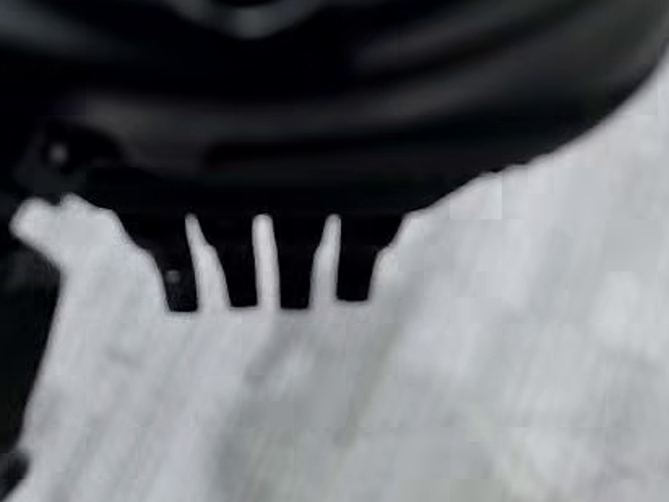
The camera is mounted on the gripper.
The camera is separated from pixel <512, 164> by 6.7 cm.
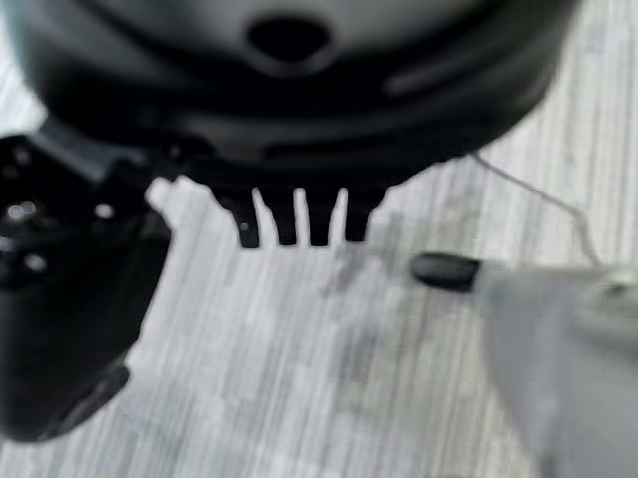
The camera is separated from pixel <25, 21> by 4.2 cm.
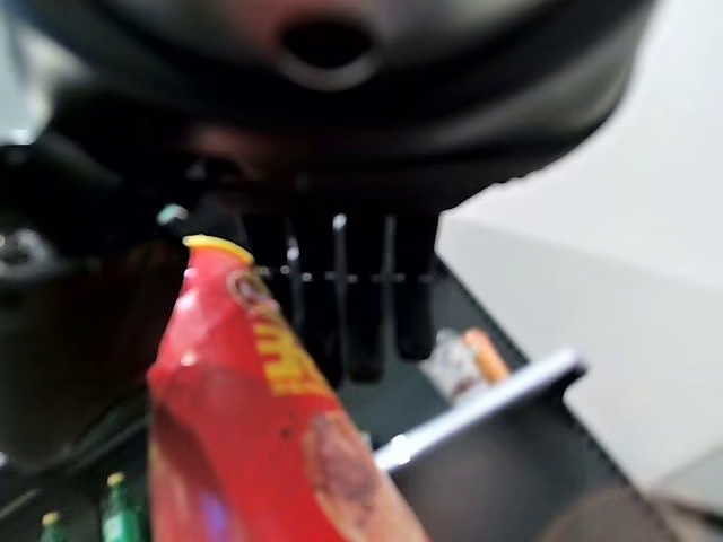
The camera is separated from pixel <38, 307> by 5.3 cm.
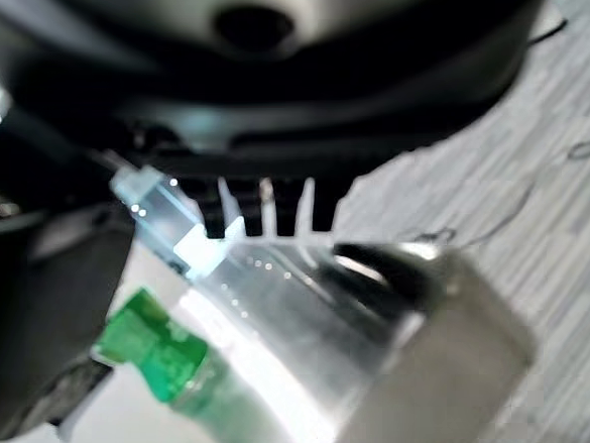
The camera is separated from pixel <94, 311> by 7.7 cm.
